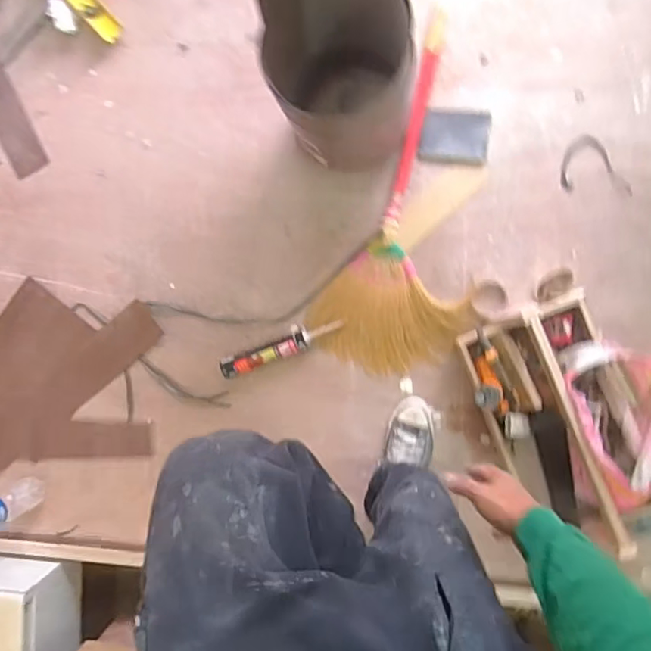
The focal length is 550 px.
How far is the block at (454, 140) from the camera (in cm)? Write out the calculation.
Edges: (420, 136), (489, 136)
Real size ≈ 15.2 cm
Size in pixels = 489 - 420 = 69 px
Distance from the camera = focal length · real size / size in pixels = 550 · 15.2 / 69 = 121.2 cm
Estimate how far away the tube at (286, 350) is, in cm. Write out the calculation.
Edges: (221, 373), (340, 321)
Real size ≈ 30.1 cm
Size in pixels = √((340 - 221)² + (373 - 321)²) = 130 px
Distance from the camera = focal length · real size / size in pixels = 550 · 30.1 / 130 = 127.3 cm
